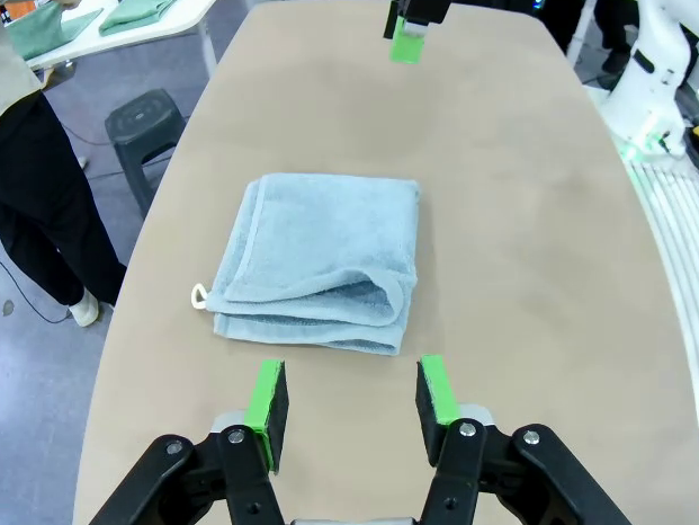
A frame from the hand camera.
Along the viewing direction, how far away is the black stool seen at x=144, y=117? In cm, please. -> 125.7 cm
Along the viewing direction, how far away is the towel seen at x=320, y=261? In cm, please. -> 38.3 cm
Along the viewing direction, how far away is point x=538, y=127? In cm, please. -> 49.2 cm
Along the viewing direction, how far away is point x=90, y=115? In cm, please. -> 203.6 cm
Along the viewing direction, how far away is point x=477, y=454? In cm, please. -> 8.7 cm
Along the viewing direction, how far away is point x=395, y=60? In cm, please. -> 28.8 cm
